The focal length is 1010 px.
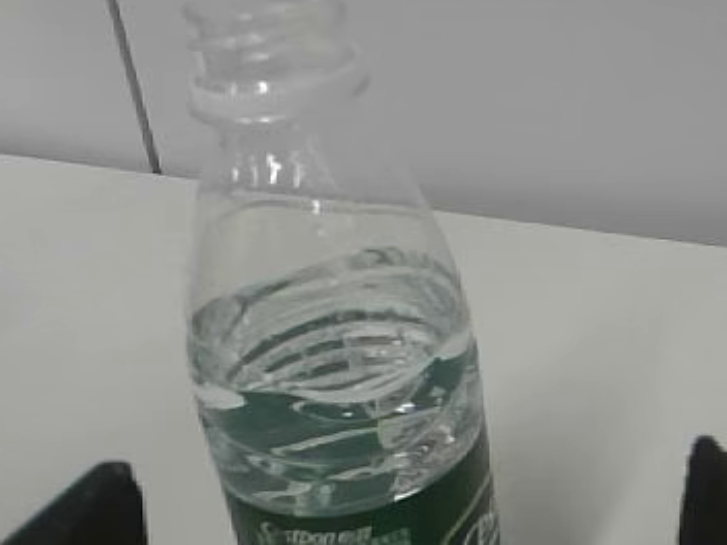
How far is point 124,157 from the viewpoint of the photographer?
0.64 meters

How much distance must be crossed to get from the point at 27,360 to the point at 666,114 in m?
0.30

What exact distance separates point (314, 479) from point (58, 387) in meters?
0.27

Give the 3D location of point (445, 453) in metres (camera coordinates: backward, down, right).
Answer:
(-0.205, 0.037, 0.017)

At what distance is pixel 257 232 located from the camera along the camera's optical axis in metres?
0.20

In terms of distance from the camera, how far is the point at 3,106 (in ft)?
2.21

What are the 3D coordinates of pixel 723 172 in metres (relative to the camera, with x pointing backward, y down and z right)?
(-0.438, -0.044, 0.158)

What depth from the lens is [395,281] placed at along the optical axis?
20.2cm

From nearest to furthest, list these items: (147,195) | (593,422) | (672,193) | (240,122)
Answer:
(240,122), (593,422), (672,193), (147,195)

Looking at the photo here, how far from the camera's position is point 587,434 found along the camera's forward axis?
0.35 m

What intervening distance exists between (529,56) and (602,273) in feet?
0.34

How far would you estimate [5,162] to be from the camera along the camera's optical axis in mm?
691

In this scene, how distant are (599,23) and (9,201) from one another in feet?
1.23

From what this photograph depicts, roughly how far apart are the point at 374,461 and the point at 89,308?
32.4 cm

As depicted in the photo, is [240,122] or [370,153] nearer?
[240,122]

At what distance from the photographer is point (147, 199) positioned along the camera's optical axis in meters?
0.60

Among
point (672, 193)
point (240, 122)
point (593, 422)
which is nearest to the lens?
point (240, 122)

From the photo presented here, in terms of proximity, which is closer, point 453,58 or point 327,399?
point 327,399

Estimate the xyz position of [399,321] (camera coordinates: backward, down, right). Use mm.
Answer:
(-201, 10, 7)

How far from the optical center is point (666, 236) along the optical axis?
46.9cm

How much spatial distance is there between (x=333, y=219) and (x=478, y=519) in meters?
0.07

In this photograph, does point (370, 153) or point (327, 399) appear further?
point (370, 153)

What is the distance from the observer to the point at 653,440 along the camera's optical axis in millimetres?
337
